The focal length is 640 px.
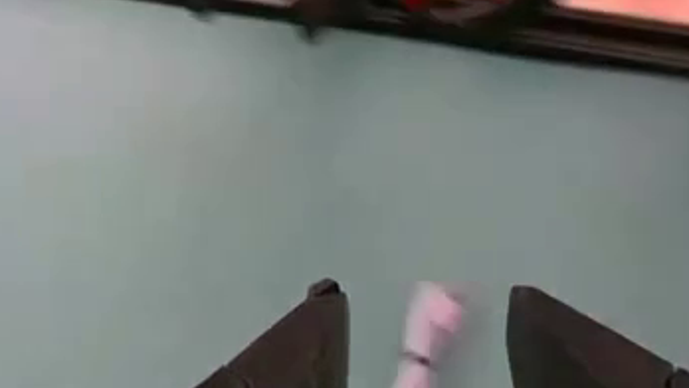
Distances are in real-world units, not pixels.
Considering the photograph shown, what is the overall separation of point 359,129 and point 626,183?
7.66 inches

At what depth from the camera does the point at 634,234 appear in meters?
0.409

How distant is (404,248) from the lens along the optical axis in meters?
0.397

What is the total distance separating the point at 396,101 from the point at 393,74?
1.44 inches

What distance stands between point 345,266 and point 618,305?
164 millimetres

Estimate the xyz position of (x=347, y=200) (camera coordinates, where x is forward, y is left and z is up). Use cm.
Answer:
(42.5, -0.2, -0.5)

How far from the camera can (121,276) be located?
380mm

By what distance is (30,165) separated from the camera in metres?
0.444

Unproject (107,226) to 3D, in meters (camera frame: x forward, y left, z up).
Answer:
(0.406, 0.147, -0.021)

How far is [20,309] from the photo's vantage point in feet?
1.189

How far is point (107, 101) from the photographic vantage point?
492mm

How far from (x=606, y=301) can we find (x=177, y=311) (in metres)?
0.249

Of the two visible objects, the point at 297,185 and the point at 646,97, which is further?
the point at 646,97

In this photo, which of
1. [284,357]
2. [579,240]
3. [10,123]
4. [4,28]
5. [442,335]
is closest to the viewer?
[284,357]

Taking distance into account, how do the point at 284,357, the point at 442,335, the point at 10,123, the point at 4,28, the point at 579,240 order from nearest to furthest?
the point at 284,357, the point at 442,335, the point at 579,240, the point at 10,123, the point at 4,28

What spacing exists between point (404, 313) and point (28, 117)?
314mm

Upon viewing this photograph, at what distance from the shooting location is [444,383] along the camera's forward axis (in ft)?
1.100

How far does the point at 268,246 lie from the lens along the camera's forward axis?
1.302 ft

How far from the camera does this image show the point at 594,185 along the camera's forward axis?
0.440m

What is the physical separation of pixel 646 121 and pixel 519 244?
0.582 feet

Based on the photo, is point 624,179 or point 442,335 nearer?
point 442,335

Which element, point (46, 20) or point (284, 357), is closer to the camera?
point (284, 357)

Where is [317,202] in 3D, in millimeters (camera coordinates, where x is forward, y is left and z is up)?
(423, 17, -6)
